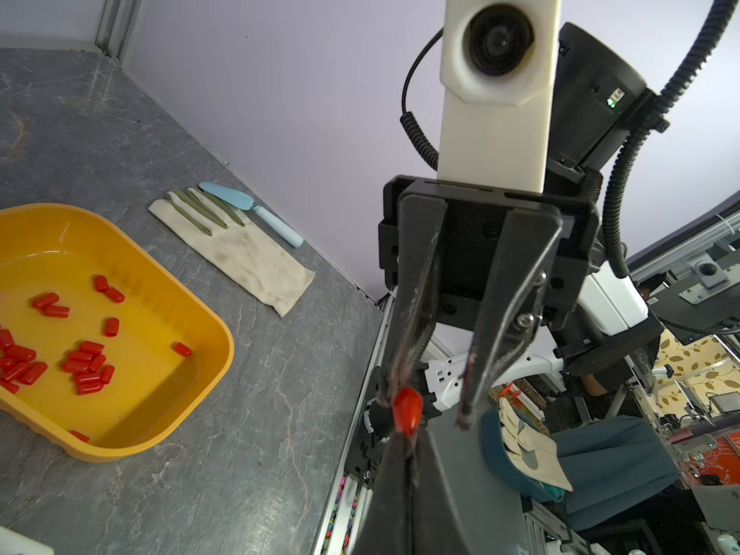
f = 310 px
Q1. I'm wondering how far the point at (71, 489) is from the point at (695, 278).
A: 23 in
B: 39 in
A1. B: 39 in

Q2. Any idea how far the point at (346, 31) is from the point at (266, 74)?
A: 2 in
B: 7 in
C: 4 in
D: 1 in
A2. B: 7 in

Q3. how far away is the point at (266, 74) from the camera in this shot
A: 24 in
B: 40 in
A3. A: 24 in

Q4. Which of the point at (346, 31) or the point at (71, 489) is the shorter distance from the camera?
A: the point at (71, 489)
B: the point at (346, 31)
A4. A: the point at (71, 489)

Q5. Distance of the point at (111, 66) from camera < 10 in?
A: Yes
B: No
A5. B: No

